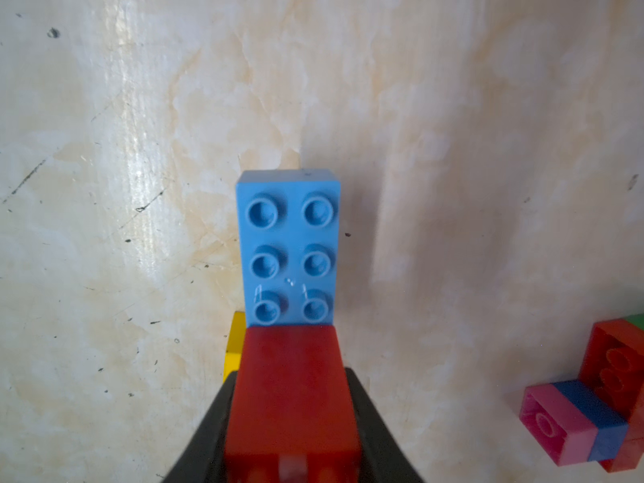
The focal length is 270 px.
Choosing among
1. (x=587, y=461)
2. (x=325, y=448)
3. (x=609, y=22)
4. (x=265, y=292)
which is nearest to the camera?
(x=325, y=448)

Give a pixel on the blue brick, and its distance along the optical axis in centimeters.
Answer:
[289, 246], 8.5 centimeters

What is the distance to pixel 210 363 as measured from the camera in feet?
0.562

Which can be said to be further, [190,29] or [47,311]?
[47,311]

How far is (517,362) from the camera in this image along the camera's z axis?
20.9cm

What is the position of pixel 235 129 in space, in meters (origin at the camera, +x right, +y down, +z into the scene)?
(-0.042, -0.050, 0.124)

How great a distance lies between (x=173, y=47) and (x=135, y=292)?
0.120m

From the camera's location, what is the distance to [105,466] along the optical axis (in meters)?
0.193

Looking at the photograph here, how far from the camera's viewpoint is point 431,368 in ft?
0.656

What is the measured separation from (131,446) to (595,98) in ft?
1.134

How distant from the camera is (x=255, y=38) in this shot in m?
0.112

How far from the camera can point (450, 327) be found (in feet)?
0.618

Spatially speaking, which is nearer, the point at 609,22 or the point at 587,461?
the point at 609,22

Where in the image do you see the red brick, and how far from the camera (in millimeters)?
(293, 389), 75 millimeters

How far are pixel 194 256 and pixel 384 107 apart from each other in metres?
0.122

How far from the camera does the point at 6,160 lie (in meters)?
0.111

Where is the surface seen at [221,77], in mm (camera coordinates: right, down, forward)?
(-46, -69, 115)

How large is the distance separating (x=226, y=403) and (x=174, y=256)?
0.092m

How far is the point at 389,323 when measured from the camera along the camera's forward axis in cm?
18.0
